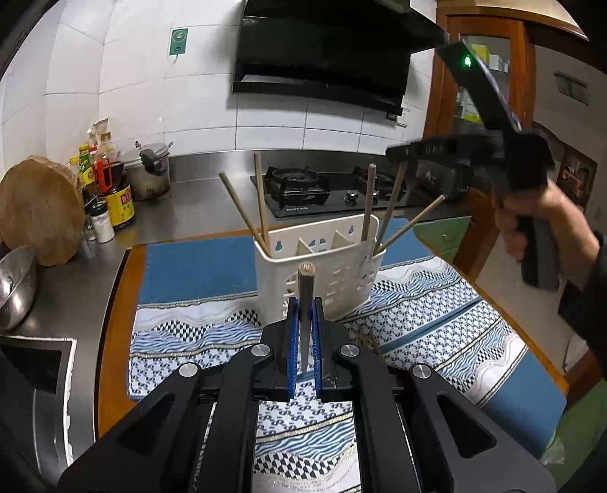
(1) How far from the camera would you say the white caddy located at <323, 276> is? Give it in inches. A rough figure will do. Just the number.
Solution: 11
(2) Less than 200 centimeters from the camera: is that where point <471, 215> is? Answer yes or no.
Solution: Yes
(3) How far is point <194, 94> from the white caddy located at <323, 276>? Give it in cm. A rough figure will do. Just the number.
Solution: 94
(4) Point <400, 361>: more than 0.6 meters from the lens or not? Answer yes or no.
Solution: No
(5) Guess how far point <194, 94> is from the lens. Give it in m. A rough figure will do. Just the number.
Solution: 0.74
